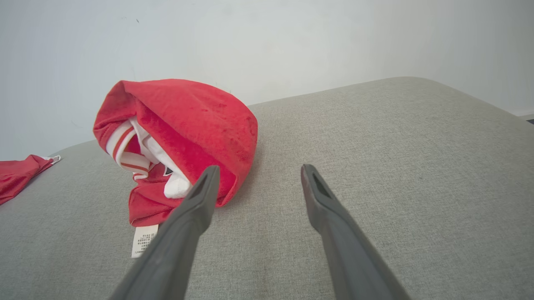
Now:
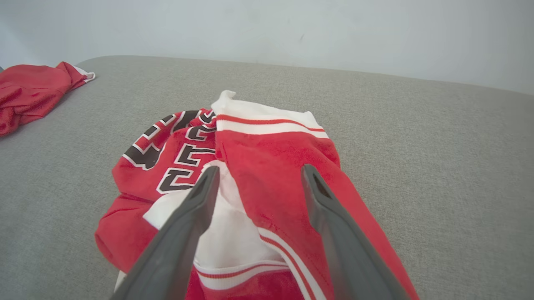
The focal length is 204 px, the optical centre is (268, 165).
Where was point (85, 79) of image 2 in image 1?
[52, 162]
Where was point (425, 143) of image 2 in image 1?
[313, 121]
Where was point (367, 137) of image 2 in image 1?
[273, 130]
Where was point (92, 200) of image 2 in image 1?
[59, 234]
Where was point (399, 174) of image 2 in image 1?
[296, 142]
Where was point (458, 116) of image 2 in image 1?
[338, 101]
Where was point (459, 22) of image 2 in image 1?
[330, 51]
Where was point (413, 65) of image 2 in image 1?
[316, 88]
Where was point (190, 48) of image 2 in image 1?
hidden
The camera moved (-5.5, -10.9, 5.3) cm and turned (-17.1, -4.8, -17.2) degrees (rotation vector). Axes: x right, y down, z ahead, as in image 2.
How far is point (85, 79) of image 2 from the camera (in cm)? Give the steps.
In image 1: (52, 162)
Lens distortion: too large to triangulate
Estimated depth ≈ 38.6 cm
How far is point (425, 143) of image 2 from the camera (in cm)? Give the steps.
In image 1: (313, 121)
Lens distortion: small
Without the rotation = (313, 121) rotated by (17.1, 4.8, 17.2) degrees = (360, 71)
Disparity in y = 71 − 143 = -72 px
Pixels from centre = 71 − 165 = -94 px
Depth = (focal length × move down − pixels from centre × move ahead) / disparity = (204 × (-10.9) − (-94) × 5.3) / (-72) = (-2223.6 − (-498.2)) / (-72) = -1725.4 / (-72) = 24.0 cm
